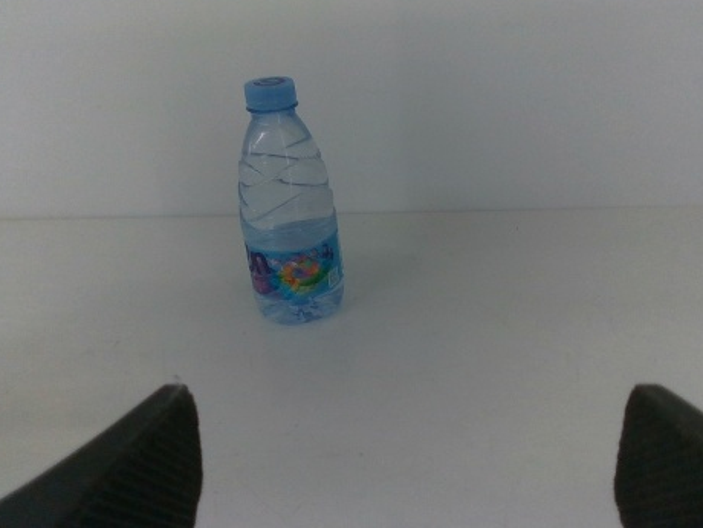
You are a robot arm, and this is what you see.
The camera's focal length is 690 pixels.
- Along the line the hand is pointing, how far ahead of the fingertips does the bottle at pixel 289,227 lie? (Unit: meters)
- 0.329 m
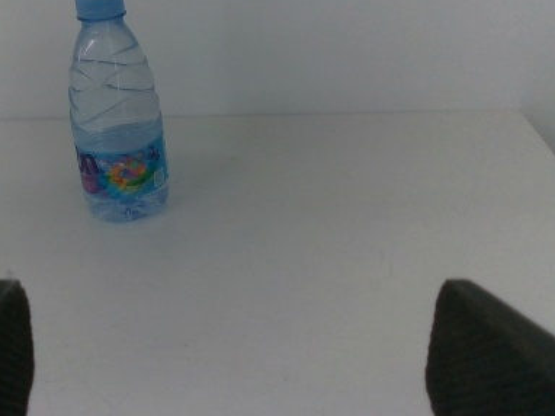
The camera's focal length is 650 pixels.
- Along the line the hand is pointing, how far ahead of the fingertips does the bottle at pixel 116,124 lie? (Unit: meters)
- 0.329 m
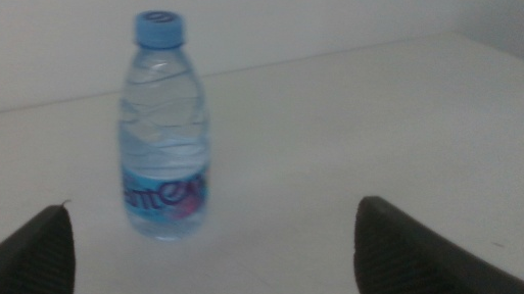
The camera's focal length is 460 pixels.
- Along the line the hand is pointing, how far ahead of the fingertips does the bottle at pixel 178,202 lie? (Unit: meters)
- 0.188 m
